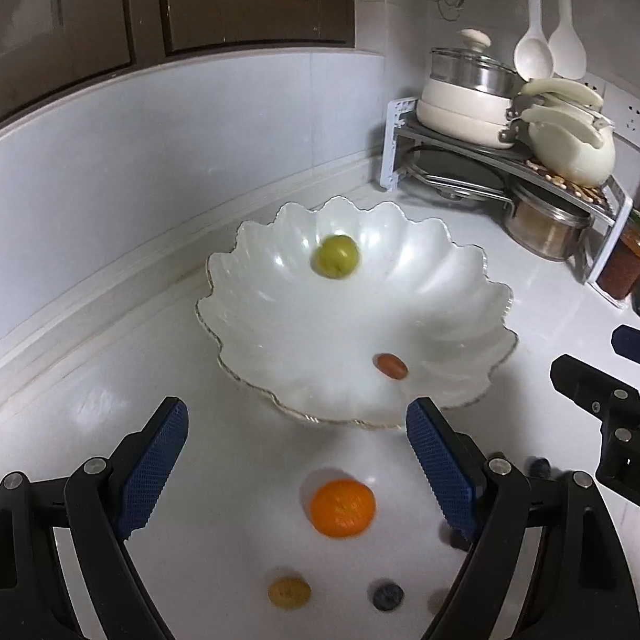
Towing the round orange citrus and the small reddish oval fruit at pixel <390, 365> away from the lens together, is the small reddish oval fruit at pixel <390, 365> the trailing one?
No
If the gripper traveled in a straight line from the camera to each object, which trip would be shorter, the round orange citrus or the round green fruit at pixel <335, 255>?
The round orange citrus
